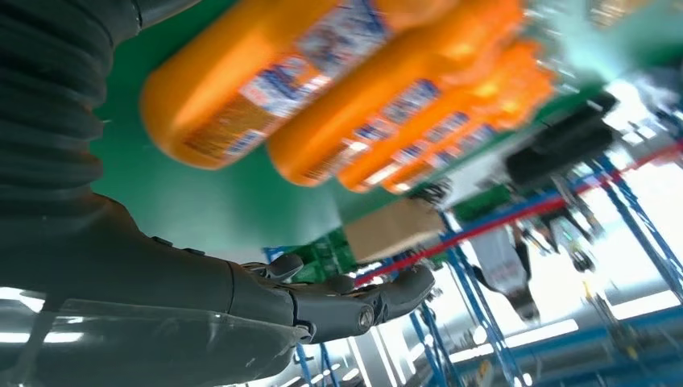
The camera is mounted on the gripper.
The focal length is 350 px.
farther target (the bottle labels near (x=310, y=49), the point at (x=370, y=165)) ... point at (x=370, y=165)
distance camera to the point at (x=401, y=81) (inches) ... 12.4
the point at (x=354, y=183) farther than the point at (x=350, y=110) by (inches) ... 5.8
measured distance the bottle labels near (x=310, y=49) to the point at (x=206, y=124) (inches) ... 3.5
